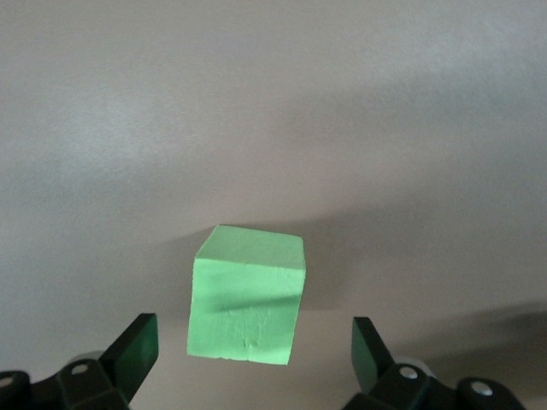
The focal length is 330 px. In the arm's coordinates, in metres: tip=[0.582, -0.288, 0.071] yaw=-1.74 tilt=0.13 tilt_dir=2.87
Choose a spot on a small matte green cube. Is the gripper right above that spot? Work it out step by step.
Small matte green cube: pixel (248, 295)
Going straight down, the gripper lands at: (257, 314)
Error right in the image ≈ -0.005 m
Error up in the image ≈ 0.012 m
Image right, in the arm's axes = (cos(yaw), sin(yaw)) = (cos(-1.74), sin(-1.74)) = (-0.168, -0.986)
Image up, in the arm's axes = (-sin(yaw), cos(yaw)) = (0.986, -0.168)
Move = error right · image right + error up · image up = -0.005 · (-0.168, -0.986) + 0.012 · (0.986, -0.168) = (0.013, 0.003) m
New position = tip + move = (0.582, -0.288) + (0.013, 0.003) = (0.595, -0.285) m
Distance to move = √(0.013² + 0.003²) = 0.013 m
Lined up (within 0.02 m)? 0.013 < 0.02, so yes
